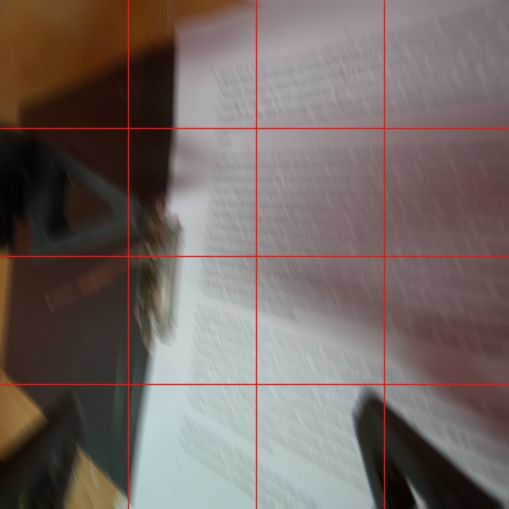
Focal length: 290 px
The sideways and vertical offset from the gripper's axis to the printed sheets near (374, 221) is 6.7 cm right and 4.1 cm up.
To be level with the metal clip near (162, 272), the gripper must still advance 10.0 cm.
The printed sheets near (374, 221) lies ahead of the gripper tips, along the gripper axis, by 5.1 cm.
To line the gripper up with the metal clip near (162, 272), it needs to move 3.7 cm left.
